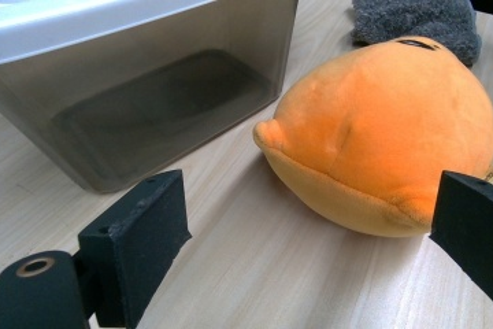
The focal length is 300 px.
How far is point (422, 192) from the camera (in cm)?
13.4
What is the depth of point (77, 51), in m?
0.139
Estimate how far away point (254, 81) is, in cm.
24.8
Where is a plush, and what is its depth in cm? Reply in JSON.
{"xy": [390, 124], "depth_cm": 14.3}
